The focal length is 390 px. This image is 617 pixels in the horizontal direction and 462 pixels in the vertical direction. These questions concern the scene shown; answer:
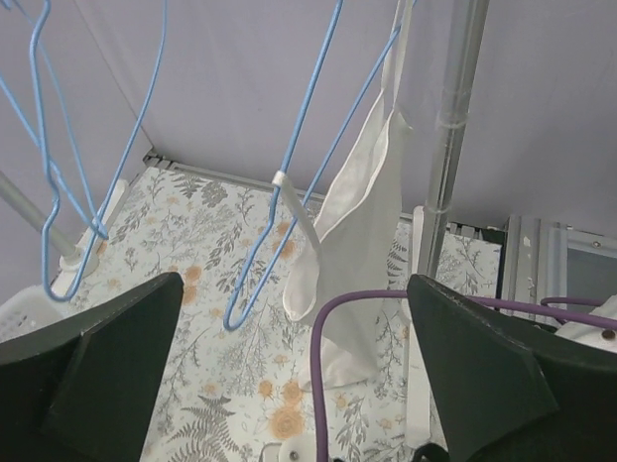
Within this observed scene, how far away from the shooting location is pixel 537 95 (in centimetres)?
48.8

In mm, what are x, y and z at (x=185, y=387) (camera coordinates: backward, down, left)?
(-551, 225, 177)

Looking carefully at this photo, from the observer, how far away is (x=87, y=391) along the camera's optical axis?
8.2 centimetres

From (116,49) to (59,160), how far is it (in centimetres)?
21.8

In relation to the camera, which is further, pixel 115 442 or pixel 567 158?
pixel 567 158

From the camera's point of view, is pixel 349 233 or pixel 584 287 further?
pixel 584 287

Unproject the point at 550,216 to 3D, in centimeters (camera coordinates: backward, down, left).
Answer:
(-65.1, -2.4, -40.1)

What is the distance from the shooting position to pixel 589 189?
1.905 ft

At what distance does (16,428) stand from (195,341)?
55.9 cm

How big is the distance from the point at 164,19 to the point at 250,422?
59.6cm

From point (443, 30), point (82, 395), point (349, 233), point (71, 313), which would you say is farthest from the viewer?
point (71, 313)

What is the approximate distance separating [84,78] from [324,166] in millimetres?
448

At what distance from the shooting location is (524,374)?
7.4cm

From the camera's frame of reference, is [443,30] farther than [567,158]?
No

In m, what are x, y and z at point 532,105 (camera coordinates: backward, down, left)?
(-0.501, -0.160, -0.285)

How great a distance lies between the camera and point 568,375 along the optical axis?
0.063 m

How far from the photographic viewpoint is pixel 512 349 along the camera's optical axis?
78 mm

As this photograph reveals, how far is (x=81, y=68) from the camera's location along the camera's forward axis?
2.160 feet

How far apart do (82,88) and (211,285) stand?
0.415 m

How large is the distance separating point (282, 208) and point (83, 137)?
15.14 inches

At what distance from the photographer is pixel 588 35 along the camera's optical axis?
0.420 metres

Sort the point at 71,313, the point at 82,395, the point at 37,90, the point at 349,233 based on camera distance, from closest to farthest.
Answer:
the point at 82,395, the point at 349,233, the point at 71,313, the point at 37,90

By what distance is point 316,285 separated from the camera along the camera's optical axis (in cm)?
36.1
